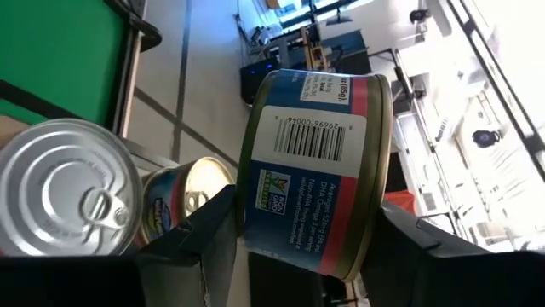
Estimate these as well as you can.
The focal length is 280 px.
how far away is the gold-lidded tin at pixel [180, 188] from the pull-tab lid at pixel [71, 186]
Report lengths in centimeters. approx. 7.4 centimeters
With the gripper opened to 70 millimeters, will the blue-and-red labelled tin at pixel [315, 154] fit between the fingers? yes
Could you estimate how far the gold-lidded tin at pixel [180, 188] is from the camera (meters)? approx. 0.208 meters
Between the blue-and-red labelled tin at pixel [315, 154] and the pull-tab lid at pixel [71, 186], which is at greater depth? the pull-tab lid
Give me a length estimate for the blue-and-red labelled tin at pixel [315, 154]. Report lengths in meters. approx. 0.069 meters
